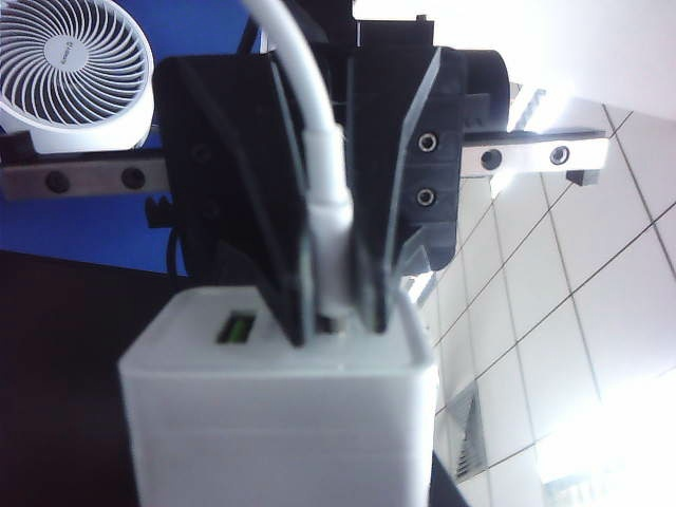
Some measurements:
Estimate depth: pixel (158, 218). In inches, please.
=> It's 6.0in away.
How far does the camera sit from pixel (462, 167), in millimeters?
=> 153mm.
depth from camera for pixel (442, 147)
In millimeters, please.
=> 156mm, roughly.
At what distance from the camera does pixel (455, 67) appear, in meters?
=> About 0.148m from the camera.
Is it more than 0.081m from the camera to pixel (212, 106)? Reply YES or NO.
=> YES
